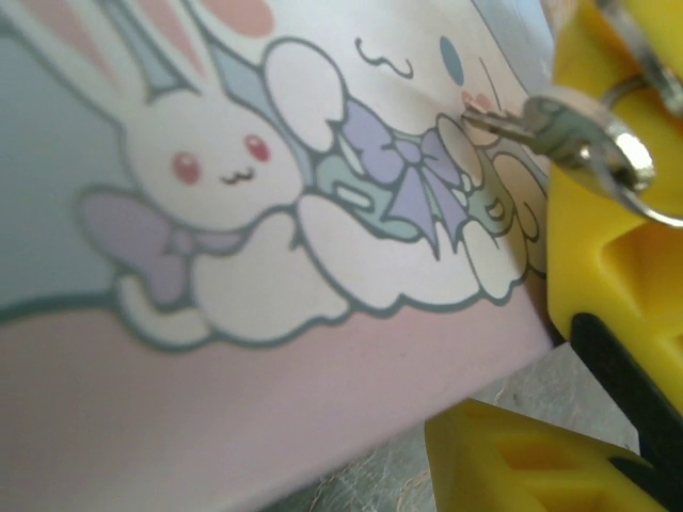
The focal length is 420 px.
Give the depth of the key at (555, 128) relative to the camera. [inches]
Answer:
1.7 in
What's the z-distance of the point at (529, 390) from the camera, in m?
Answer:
0.205 m
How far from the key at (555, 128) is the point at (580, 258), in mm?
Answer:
16 mm
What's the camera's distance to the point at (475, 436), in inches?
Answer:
2.7 in
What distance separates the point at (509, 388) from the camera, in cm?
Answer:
19.3 cm
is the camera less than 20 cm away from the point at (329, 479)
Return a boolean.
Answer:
true
